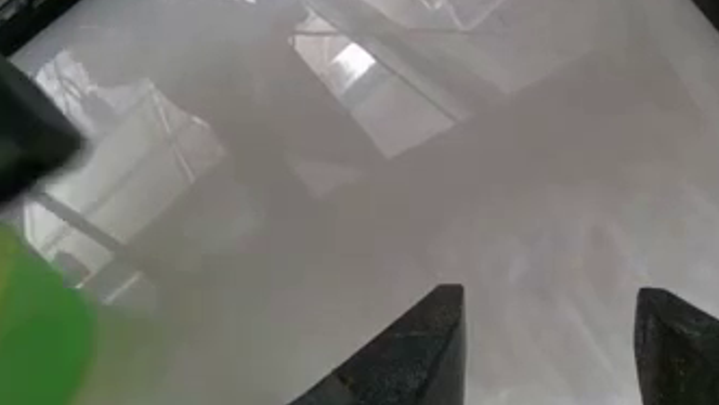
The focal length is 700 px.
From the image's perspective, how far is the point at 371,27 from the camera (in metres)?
0.369

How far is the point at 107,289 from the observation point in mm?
360

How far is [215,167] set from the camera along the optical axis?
371 millimetres

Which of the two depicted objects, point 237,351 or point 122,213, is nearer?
point 237,351

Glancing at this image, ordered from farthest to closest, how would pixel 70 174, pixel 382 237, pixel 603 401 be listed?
pixel 70 174
pixel 382 237
pixel 603 401

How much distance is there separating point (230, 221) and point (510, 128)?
0.140m

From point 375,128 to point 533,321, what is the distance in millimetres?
134

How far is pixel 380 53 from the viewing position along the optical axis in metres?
0.349

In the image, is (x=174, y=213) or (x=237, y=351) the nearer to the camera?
(x=237, y=351)

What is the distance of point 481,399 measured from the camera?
0.658 feet

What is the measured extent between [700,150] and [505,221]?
68mm

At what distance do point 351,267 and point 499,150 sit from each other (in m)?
0.071

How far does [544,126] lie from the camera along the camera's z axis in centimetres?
25.1

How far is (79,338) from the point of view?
13.15 inches

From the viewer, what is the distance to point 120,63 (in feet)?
1.782

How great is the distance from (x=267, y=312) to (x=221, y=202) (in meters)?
0.086

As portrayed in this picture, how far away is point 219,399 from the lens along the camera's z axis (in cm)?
26.7

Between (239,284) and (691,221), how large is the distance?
184 mm

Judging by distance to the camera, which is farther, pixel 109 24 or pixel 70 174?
pixel 109 24

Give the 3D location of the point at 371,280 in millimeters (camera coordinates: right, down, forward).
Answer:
(5, 28, 256)

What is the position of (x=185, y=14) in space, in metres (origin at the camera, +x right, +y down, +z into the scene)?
(-0.123, -0.137, 0.536)

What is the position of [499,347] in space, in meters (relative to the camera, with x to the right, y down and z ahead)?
(0.042, 0.044, 0.207)

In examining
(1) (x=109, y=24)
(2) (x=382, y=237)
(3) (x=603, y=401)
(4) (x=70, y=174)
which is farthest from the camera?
(1) (x=109, y=24)
